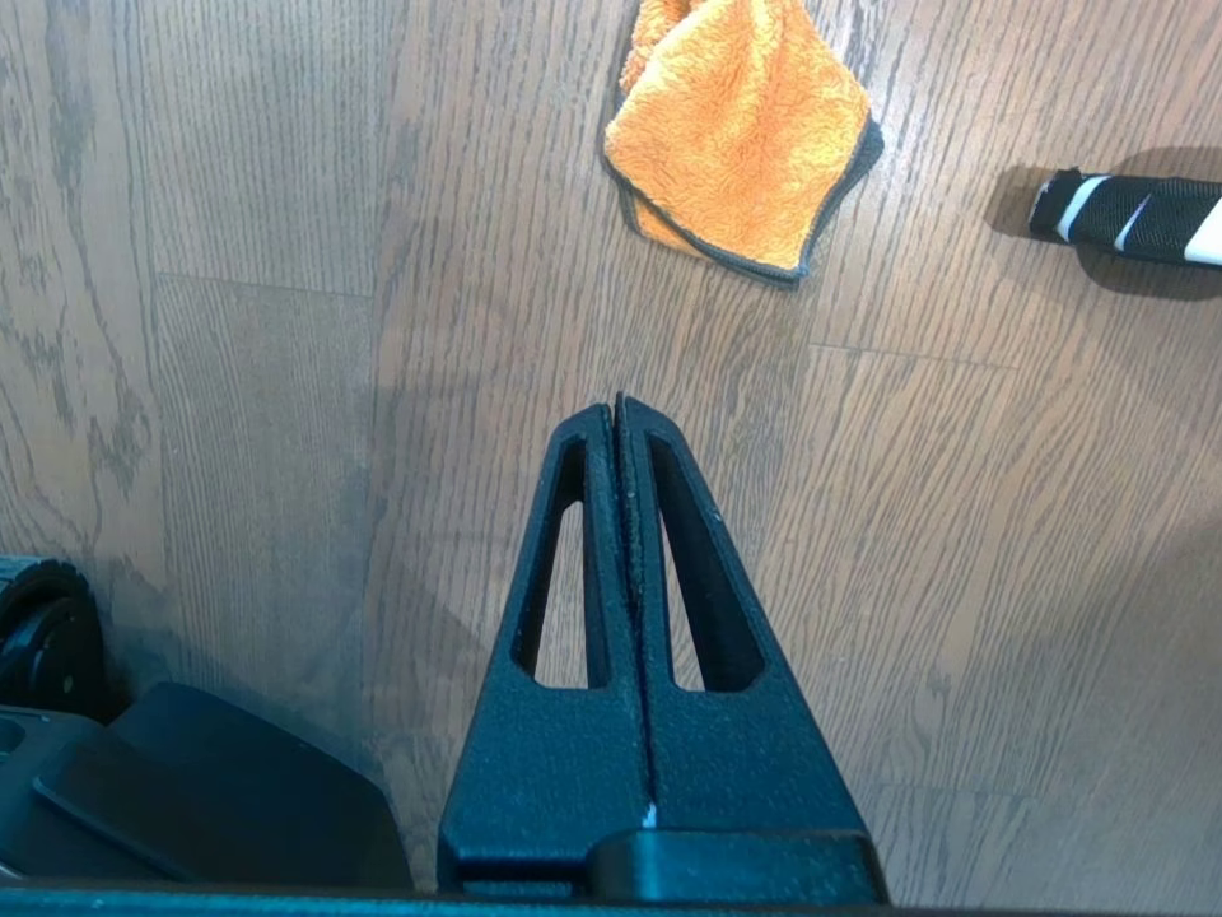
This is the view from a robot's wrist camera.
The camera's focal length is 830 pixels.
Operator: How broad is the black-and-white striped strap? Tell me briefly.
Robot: About 0.034 m, judging by the image.
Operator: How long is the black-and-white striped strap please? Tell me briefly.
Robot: Around 0.075 m, longest side.
